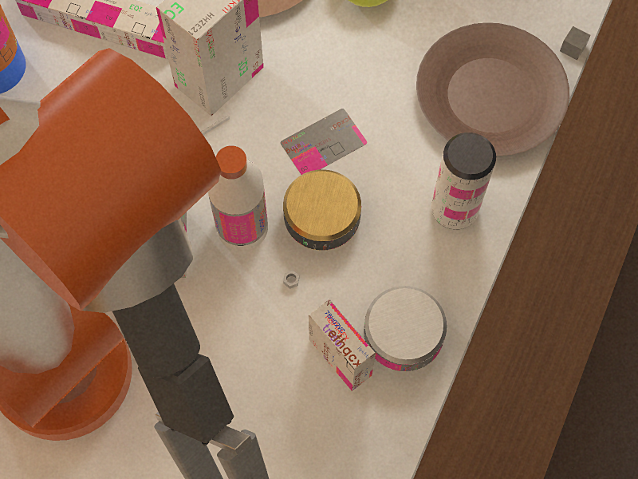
The picture puts the spot at column 201, row 98 at a depth of 1.21 meters.
The nut at pixel column 291, row 284 is at a depth of 1.15 meters.
The block at pixel column 575, row 43 has a depth from the camera of 1.25 meters.
The block at pixel column 575, row 43 and the nut at pixel column 291, row 284 sit about 0.44 meters from each other.
From the box at pixel column 211, row 47 to the plate at pixel column 494, row 86 it is 0.34 meters.
